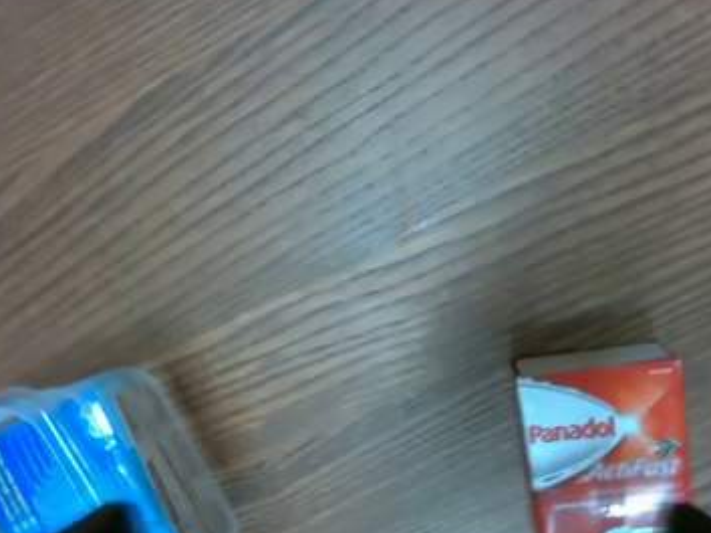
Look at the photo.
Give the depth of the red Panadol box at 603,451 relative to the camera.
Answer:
The red Panadol box at 603,451 appears at a camera distance of 27.8cm.
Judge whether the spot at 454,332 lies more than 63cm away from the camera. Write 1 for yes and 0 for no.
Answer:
0
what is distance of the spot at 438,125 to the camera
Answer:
In this image, the depth of the spot at 438,125 is roughly 31.1cm.
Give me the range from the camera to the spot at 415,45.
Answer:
The camera is separated from the spot at 415,45 by 30.9cm.
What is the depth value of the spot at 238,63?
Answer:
From the look of it, the spot at 238,63 is 32.5cm from the camera.
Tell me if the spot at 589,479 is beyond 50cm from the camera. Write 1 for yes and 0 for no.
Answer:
0
